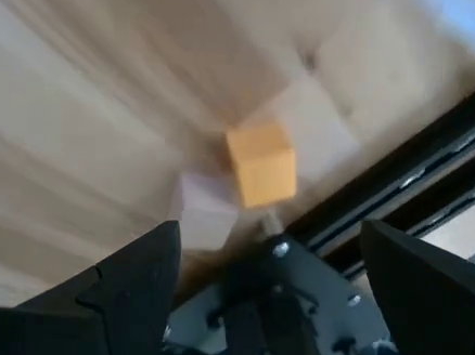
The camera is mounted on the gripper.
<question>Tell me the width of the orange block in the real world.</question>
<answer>1.2 inches</answer>
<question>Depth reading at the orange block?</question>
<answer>6.9 inches</answer>
